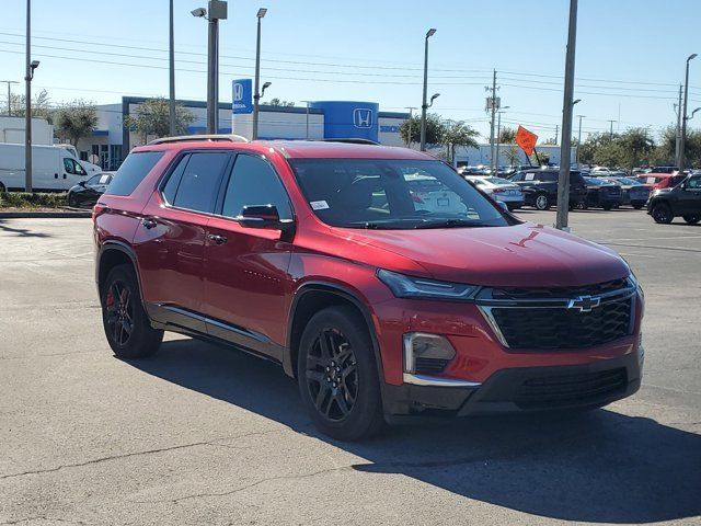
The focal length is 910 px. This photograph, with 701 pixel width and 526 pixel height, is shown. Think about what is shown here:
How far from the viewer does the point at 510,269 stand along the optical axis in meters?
5.06

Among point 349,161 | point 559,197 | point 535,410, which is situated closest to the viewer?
point 535,410

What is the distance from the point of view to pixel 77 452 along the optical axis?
5.22 m

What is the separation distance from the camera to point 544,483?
15.8ft

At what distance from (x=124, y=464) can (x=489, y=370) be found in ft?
6.80

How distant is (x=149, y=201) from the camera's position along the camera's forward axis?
24.7 feet

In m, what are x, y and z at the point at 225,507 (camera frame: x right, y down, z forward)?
(-0.61, 1.18, 4.40)

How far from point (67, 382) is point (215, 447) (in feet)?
6.73

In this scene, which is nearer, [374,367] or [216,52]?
[374,367]

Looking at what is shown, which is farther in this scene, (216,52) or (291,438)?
(216,52)

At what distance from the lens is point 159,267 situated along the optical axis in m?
7.20

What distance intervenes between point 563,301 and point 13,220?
75.0 feet

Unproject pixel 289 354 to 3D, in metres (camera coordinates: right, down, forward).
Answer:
(-0.39, 0.59, 5.88)

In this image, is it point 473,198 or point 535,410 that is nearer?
point 535,410

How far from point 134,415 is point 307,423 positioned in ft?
3.78

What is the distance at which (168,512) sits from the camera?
434cm

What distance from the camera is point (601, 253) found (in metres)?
5.66

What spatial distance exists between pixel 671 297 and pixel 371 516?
8.93m

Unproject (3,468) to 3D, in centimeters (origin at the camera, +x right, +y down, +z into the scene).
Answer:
(-188, 111, 493)

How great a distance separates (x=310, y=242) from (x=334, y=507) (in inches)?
74.6

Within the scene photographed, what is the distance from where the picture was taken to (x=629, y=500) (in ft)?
15.1

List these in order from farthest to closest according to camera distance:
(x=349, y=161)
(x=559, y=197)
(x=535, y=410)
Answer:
(x=559, y=197), (x=349, y=161), (x=535, y=410)

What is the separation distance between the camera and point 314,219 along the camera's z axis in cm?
588
